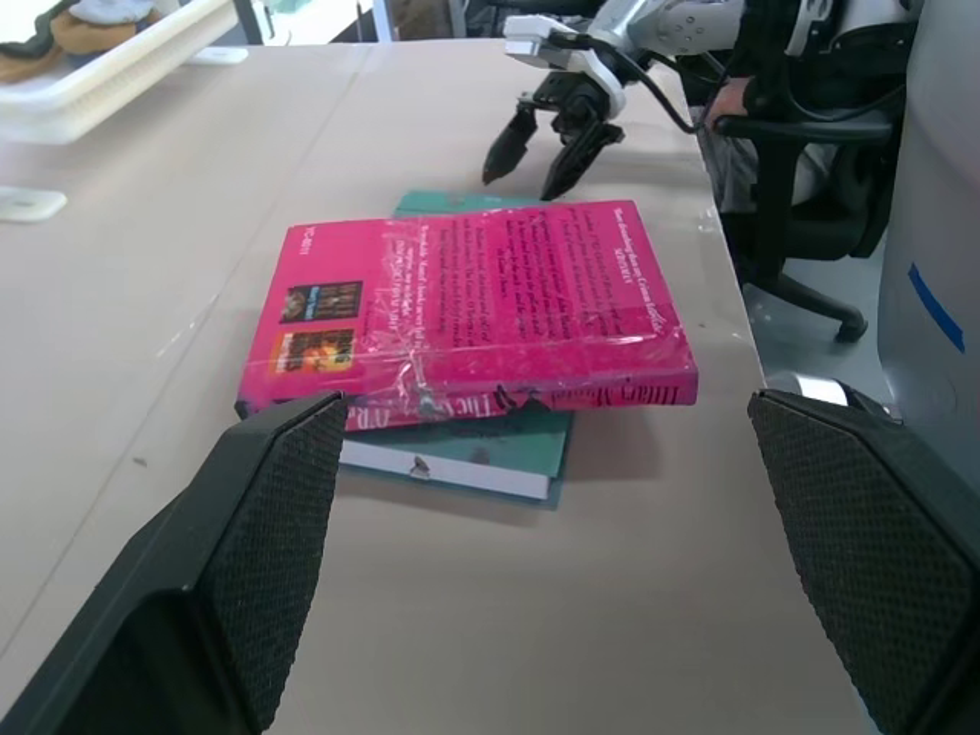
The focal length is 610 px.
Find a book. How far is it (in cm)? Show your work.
Location: (467, 314)
Opposite edges: (256, 333), (670, 300)
Size in pixels = √((670 - 256)² + (333 - 300)²) = 415 px
Real size ≈ 21.5 cm
Depth = focal length × real size / size in pixels = 610 × 21.5 / 415 = 31.6 cm
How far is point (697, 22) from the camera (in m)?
0.432
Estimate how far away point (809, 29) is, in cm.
40.1
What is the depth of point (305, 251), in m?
0.358
